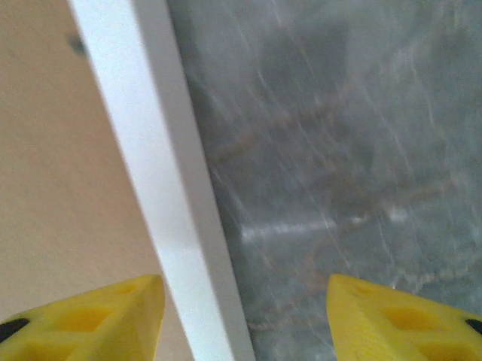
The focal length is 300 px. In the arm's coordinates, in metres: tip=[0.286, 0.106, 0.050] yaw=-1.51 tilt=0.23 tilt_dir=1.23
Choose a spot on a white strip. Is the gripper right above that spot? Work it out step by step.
White strip: pixel (128, 34)
Spot straight below the gripper: (263, 230)
Gap right in the picture ≈ -0.035 m
Gap up in the picture ≈ 0.075 m
Picture right, in the arm's axes = (cos(yaw), sin(yaw)) = (cos(-1.51), sin(-1.51)) = (0.061, -0.998)
Picture up, in the arm's axes = (-sin(yaw), cos(yaw)) = (0.998, 0.061)
Move = gap right × picture right + gap up × picture up = -0.035 × (0.061, -0.998) + 0.075 × (0.998, 0.061) = (0.073, 0.040) m
New position = tip + move = (0.286, 0.106) + (0.073, 0.040) = (0.359, 0.146) m
Distance to move = √(0.073² + 0.040²) = 0.083 m
Lined up (within 0.02 m)? 0.083 ≥ 0.02, so no
